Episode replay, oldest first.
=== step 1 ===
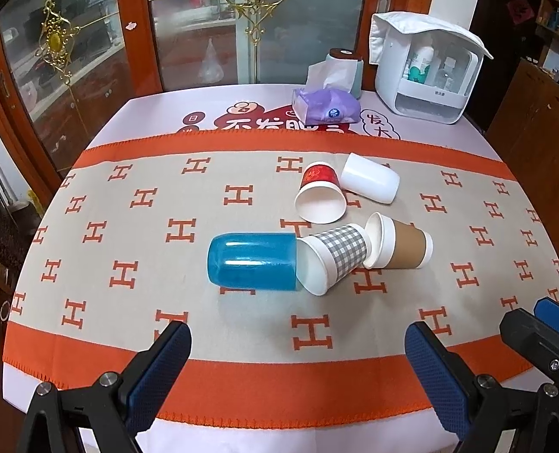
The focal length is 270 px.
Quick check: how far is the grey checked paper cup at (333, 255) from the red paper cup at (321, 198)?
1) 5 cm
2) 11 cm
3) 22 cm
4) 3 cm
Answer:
2
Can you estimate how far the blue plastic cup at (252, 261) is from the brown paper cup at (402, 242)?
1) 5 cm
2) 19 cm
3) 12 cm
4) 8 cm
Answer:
2
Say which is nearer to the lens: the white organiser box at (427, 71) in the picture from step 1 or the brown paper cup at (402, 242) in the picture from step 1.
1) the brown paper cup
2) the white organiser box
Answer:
1
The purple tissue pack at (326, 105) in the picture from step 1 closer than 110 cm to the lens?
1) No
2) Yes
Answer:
2
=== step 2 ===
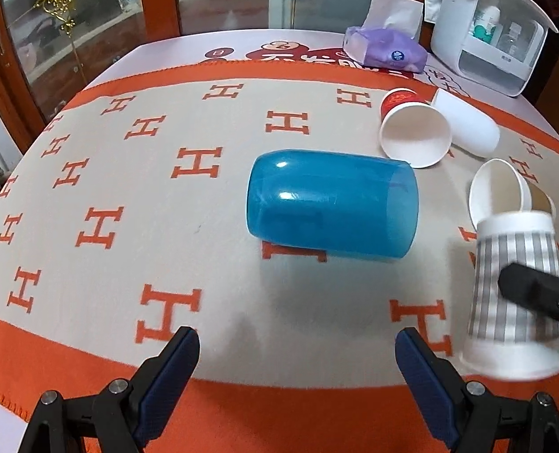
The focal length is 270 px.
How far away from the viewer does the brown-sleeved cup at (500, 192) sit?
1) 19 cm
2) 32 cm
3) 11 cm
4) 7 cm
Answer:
1
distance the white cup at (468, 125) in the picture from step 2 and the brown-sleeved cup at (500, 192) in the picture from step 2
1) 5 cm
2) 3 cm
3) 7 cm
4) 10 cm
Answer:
4
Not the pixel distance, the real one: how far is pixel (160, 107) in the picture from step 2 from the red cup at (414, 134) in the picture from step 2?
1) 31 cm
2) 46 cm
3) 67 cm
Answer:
1
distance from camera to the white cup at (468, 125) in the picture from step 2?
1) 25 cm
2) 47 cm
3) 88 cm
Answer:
1
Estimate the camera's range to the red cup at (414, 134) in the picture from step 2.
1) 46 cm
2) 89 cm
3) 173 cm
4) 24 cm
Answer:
4
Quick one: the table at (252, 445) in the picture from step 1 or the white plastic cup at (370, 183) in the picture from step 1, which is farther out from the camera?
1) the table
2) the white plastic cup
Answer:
2
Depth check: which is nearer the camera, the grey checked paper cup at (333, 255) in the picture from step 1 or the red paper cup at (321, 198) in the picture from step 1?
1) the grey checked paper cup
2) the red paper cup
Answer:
1
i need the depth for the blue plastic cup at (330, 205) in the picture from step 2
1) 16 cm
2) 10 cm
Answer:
1
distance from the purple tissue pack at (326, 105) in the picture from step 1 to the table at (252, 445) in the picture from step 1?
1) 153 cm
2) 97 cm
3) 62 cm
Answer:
3
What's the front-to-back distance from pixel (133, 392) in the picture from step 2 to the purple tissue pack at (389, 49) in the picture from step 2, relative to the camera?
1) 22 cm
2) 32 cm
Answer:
2
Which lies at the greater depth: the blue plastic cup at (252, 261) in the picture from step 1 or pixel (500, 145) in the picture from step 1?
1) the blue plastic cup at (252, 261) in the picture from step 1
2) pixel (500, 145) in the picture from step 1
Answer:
2
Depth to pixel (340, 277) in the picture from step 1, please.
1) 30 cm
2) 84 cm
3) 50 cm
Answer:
1
